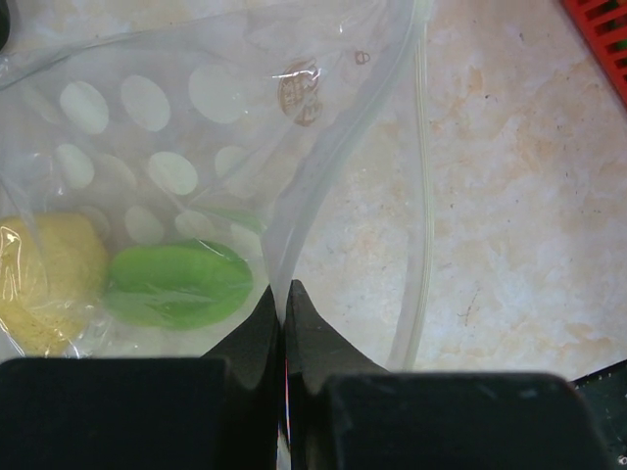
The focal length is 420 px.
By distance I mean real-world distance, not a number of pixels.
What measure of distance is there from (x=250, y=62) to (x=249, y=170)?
77 mm

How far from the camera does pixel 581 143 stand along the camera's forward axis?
380 mm

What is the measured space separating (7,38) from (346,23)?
9.05 inches

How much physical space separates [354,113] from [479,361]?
23.2 cm

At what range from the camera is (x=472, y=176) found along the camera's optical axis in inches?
14.01

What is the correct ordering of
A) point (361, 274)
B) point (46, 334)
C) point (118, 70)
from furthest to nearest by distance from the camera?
point (361, 274)
point (118, 70)
point (46, 334)

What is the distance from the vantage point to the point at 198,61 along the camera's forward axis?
290 mm

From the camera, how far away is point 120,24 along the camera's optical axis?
0.933ft

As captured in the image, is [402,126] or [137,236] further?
[402,126]

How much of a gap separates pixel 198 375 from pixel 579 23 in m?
0.431

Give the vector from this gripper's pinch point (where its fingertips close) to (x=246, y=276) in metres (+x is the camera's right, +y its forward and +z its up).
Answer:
(-0.038, 0.146, -0.010)

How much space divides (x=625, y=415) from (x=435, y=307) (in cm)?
21.7

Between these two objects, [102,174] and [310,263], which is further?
[310,263]

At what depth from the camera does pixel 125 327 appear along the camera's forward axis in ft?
0.923

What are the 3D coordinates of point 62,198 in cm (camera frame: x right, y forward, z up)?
(-16.8, 27.0, 2.5)

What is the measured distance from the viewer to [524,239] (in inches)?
14.60

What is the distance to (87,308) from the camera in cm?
26.5

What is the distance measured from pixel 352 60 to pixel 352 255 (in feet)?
0.480

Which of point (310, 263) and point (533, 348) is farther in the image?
point (533, 348)

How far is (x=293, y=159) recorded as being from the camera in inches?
12.16

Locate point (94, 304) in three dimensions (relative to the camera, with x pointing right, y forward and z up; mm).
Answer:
(-144, 267, -45)

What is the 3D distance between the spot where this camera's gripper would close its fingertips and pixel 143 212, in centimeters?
17.5

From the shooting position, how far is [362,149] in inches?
13.07

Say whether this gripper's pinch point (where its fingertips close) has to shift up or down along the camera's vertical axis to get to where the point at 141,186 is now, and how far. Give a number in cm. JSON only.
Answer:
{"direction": "up", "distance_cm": 5.2}

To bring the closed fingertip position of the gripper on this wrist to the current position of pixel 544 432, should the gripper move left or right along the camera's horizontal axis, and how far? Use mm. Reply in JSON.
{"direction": "right", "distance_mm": 27}

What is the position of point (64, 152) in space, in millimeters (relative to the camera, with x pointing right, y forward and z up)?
(-164, 267, 55)

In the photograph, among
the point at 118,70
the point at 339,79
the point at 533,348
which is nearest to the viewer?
the point at 118,70
